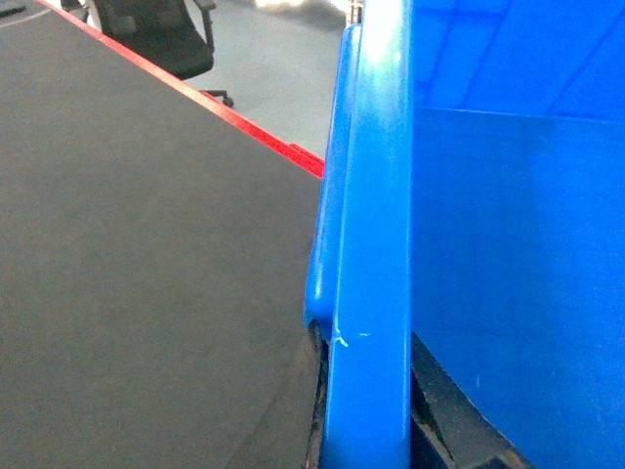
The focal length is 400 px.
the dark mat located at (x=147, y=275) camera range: 48cm.
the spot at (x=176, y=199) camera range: 57cm.
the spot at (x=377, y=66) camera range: 10cm.
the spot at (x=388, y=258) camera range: 8cm.
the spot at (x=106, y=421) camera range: 36cm.
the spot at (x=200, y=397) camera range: 37cm.
